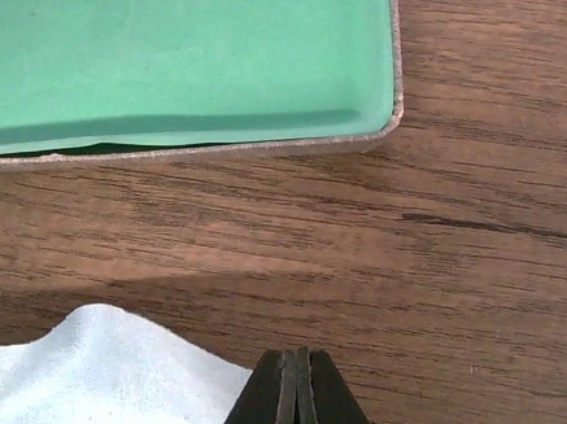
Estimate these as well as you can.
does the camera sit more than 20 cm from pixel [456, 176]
No.
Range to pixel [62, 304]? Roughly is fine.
From the lens, pixel [62, 304] is about 14 cm away.
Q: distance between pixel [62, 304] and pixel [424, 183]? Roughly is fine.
distance from pixel [62, 304] to pixel [424, 183] is roughly 10 cm
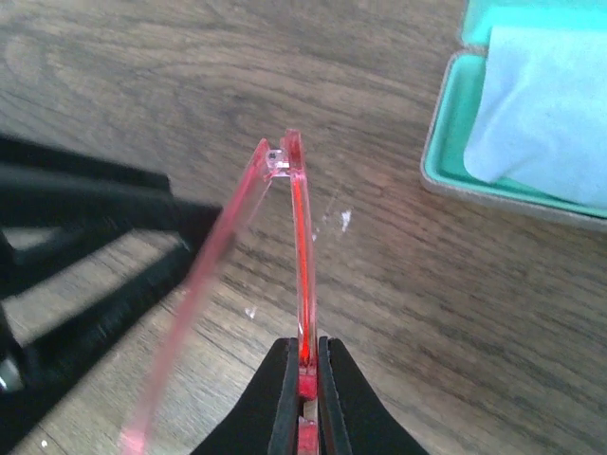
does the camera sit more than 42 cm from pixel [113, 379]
No.
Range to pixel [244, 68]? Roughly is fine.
From the lens, pixel [244, 68] is about 21 cm away.
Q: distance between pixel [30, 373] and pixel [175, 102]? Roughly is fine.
distance from pixel [30, 373] to pixel [175, 102] is roughly 17 cm
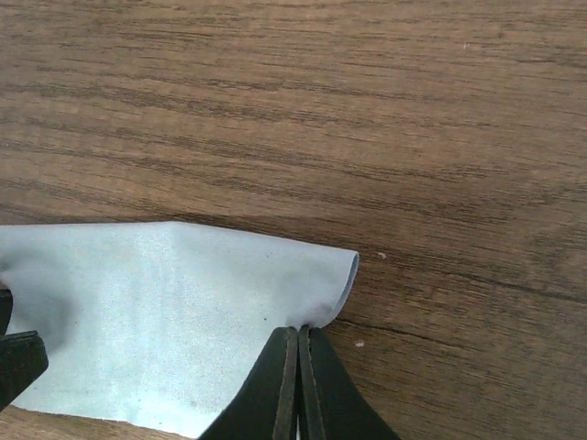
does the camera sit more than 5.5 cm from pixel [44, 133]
Yes.
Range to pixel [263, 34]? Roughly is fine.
From the lens, pixel [263, 34] is about 12 cm away.
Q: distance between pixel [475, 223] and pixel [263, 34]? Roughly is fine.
distance from pixel [475, 223] to pixel [263, 34] is roughly 9 cm
